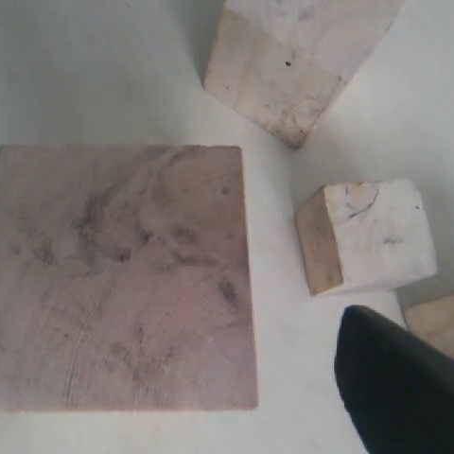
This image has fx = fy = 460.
Prompt: Along the gripper's forward direction, how far do the fingertips have left to the tan cube seen at [437, 322] (inches)? Reply in plain English.
Response: In the gripper's forward direction, the gap from the tips to the tan cube seen at [437, 322] measures 2.8 inches.

Prompt: In this wrist-cam shot, is the tan cube seen at [437, 322] on the left or the right side of the fingers? Reply in plain English.
Response: Compared with the jaws, the tan cube seen at [437, 322] is off to the right.

Prompt: what's the side-to-side gap from the fingers to the smallest cube seen at [365, 235]
Report lengths in inches. Reply in plain English.
Response: The left/right displacement of the smallest cube seen at [365, 235] relative to the tool tip is 3.2 inches right.

Prompt: How far away from the viewer does the smallest cube seen at [365, 235] sit (inches)? Reply in plain English.
Response: From where the picture was taken, the smallest cube seen at [365, 235] is about 7.3 inches away.

